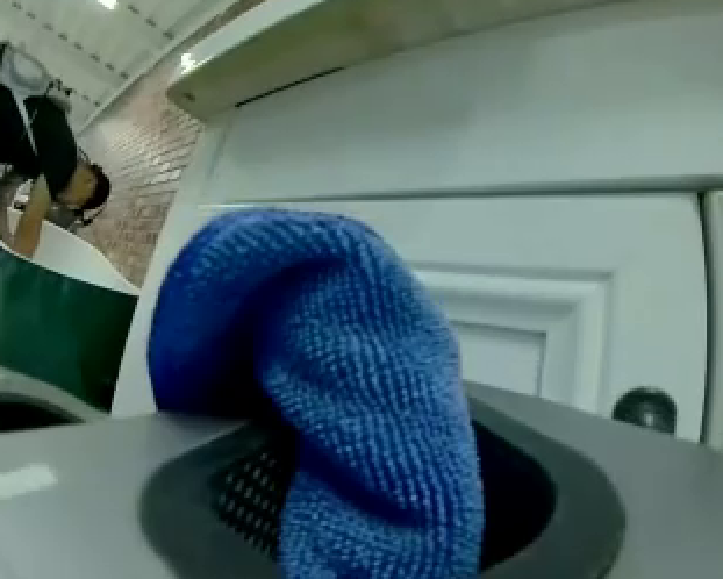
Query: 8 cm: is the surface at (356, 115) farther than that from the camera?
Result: yes
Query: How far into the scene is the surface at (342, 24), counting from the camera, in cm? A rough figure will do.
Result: Depth: 15 cm.
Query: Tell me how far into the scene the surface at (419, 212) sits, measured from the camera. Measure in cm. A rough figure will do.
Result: Roughly 14 cm.
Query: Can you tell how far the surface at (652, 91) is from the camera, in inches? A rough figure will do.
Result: Roughly 3 in from the viewpoint.
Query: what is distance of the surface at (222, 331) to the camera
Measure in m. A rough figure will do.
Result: The depth is 0.07 m.
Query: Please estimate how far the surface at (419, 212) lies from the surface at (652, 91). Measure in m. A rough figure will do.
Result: Somewhere around 0.10 m.
